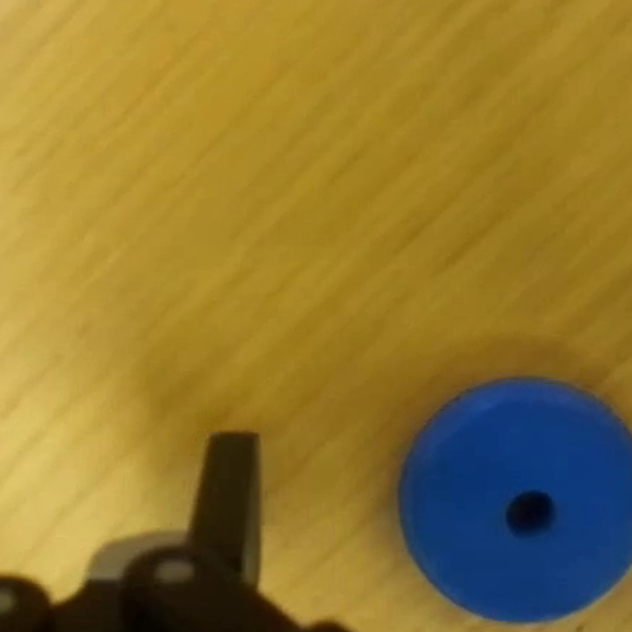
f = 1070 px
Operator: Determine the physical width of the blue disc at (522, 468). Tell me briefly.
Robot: I'd estimate 37 millimeters.
